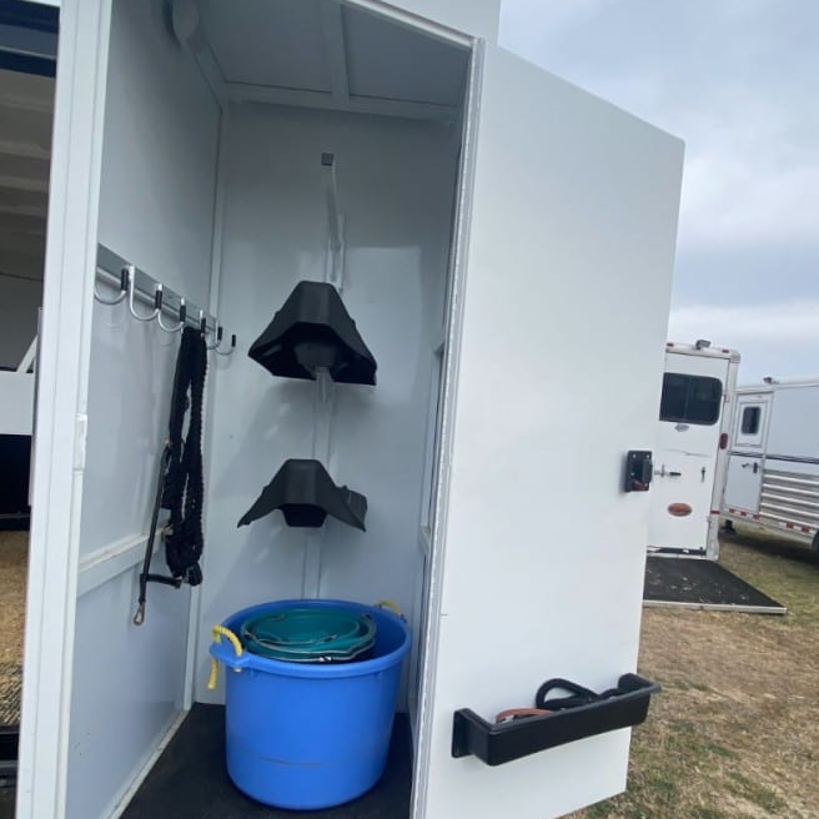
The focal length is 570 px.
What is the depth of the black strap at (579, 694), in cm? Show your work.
Edge pixels: (536, 691), (614, 691)
Actual span ≈ 18.8 cm
Apparent span = 614 − 536 = 78 px
Depth = focal length × actual span / apparent span = 570 × 18.8 / 78 = 137.4 cm
